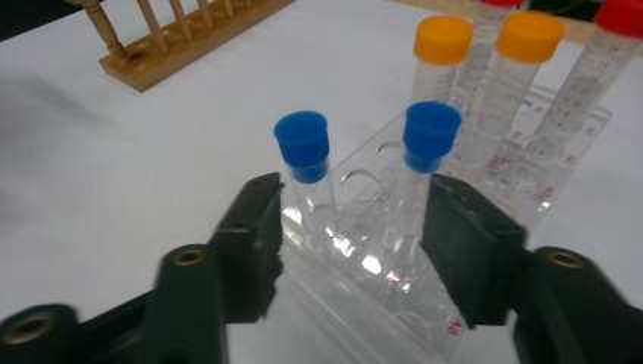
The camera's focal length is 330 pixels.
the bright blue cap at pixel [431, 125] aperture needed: 1.4 cm
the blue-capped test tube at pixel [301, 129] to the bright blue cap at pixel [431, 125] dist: 3.8 cm
